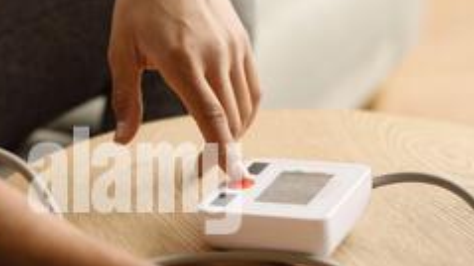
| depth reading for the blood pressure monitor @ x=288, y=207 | 119.9 cm |
